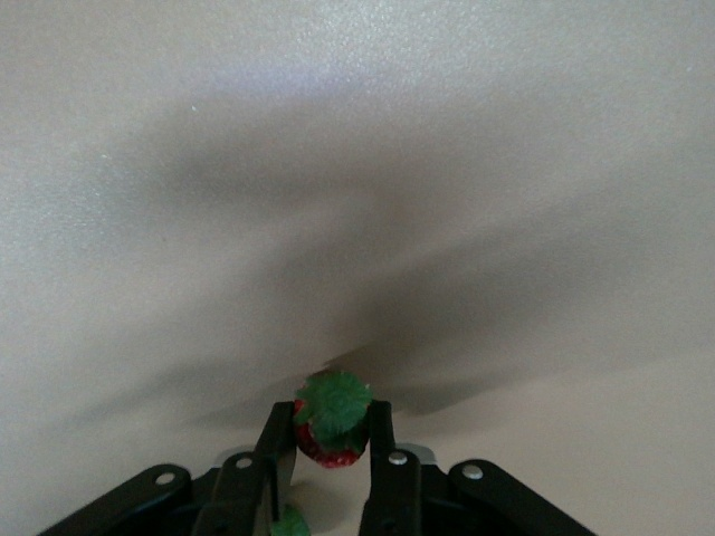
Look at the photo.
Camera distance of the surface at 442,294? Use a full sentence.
The distance between the lens and the surface at 442,294 is 15.2 centimetres.
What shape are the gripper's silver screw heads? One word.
Round
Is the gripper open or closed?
Closed around an object
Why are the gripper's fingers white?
The gripper's fingers are black, not white.
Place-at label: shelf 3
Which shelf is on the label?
Shelf 3
